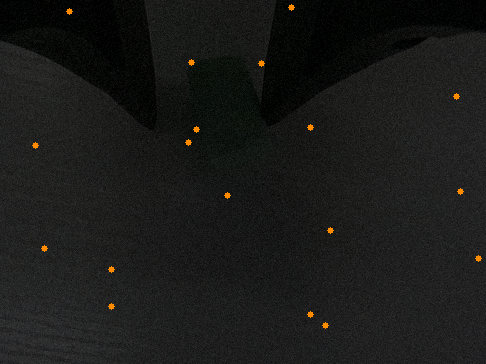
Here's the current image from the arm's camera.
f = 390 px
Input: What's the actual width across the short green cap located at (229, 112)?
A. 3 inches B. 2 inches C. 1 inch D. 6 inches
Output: C
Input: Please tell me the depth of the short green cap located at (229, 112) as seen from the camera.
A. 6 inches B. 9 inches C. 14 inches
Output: A
